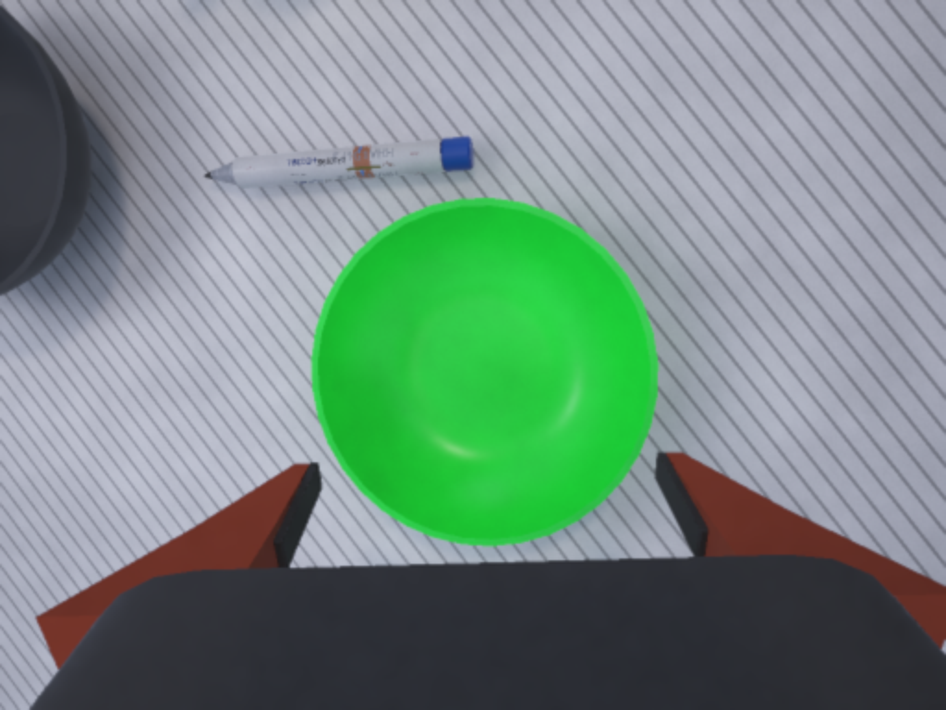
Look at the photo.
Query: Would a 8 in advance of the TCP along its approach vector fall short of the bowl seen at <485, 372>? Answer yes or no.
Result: no
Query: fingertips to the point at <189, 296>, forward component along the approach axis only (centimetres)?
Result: That'd be 15.5 cm.
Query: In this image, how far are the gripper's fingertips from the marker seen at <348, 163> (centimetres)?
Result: Around 17.1 cm to the marker seen at <348, 163>.
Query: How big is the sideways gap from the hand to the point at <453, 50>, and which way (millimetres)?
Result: Close to 13 mm left.
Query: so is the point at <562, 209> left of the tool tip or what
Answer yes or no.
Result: no
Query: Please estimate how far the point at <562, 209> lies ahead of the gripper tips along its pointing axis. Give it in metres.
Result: It's 0.139 m.
